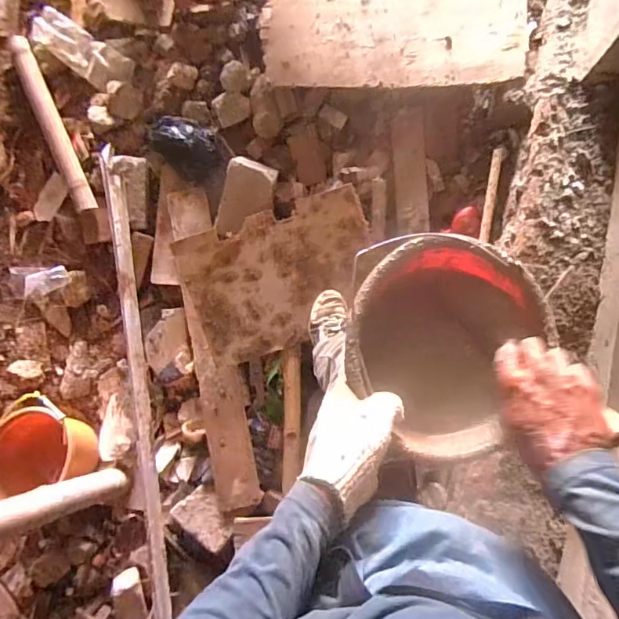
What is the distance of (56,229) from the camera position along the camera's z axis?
1500 mm

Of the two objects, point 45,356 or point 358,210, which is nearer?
point 358,210

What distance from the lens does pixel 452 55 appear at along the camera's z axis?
1.232 meters

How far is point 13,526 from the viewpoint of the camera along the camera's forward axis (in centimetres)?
100.8

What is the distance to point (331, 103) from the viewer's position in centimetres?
139.0

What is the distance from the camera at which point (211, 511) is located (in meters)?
1.316

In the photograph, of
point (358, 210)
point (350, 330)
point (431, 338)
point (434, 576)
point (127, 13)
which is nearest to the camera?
point (434, 576)

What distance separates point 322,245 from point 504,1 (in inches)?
29.35

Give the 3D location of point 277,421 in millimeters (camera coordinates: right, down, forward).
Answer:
(-87, 313, 1342)

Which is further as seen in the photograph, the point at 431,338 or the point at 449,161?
the point at 449,161

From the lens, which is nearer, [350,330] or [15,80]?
[350,330]

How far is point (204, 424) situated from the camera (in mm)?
1341

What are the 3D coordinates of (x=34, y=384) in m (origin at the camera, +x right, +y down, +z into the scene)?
(-0.798, 0.219, 1.424)

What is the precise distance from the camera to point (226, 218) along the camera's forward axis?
1.297 metres

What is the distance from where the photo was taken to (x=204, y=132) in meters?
1.419

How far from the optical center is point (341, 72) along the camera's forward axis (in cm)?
128.9

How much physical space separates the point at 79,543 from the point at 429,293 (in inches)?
57.88

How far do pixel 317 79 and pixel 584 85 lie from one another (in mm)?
639

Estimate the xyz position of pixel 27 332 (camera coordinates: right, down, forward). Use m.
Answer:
(-0.859, 0.072, 1.501)

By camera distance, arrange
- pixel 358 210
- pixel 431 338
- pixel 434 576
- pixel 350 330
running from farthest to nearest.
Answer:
1. pixel 358 210
2. pixel 431 338
3. pixel 350 330
4. pixel 434 576

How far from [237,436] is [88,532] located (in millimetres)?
644

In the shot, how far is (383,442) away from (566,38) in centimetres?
116.1

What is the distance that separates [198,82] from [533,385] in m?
1.386
